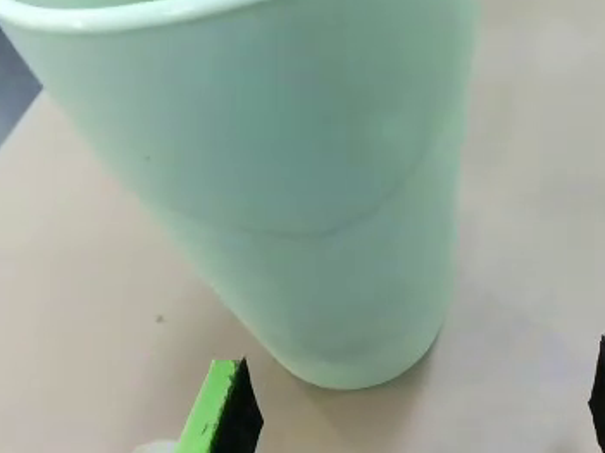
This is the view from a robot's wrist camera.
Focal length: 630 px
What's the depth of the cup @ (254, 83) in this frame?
0.072 metres

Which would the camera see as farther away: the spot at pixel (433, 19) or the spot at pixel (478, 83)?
The spot at pixel (478, 83)

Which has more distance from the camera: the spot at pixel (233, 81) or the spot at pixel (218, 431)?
The spot at pixel (218, 431)

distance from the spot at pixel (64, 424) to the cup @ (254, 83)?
0.190 metres

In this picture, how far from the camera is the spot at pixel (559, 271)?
0.208 metres

